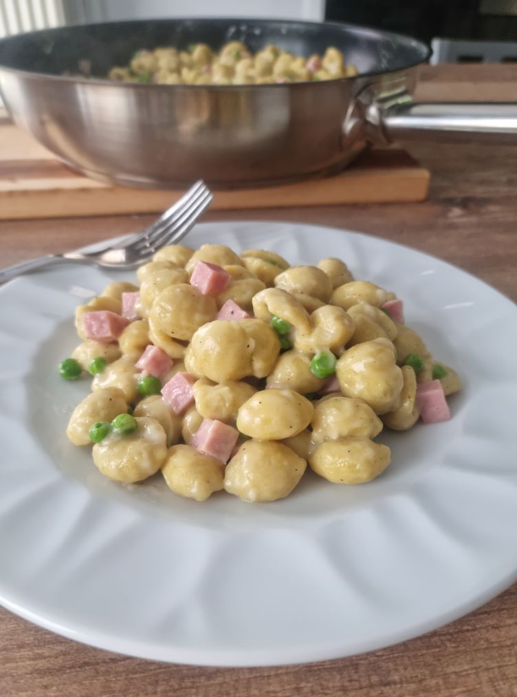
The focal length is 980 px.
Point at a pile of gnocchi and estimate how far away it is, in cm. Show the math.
Position in the image: (247, 375)
Edges: (60, 369), (458, 378)
Apparent size = sqrt((458 - 60)**2 + (378 - 369)**2) = 398 px
True size ~ 16.6 cm
Distance from the camera = focal length * true size / apparent size = 980 * 16.6 / 398 = 40.9 cm
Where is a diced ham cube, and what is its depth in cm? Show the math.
Position in the image: (215, 439)
Edges: (195, 433), (234, 445)
Apparent size = sqrt((234 - 195)**2 + (445 - 433)**2) = 41 px
True size ~ 1.6 cm
Distance from the camera = focal length * true size / apparent size = 980 * 1.6 / 41 = 38.2 cm
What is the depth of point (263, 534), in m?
0.346
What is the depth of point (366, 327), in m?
0.419
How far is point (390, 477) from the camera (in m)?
0.376
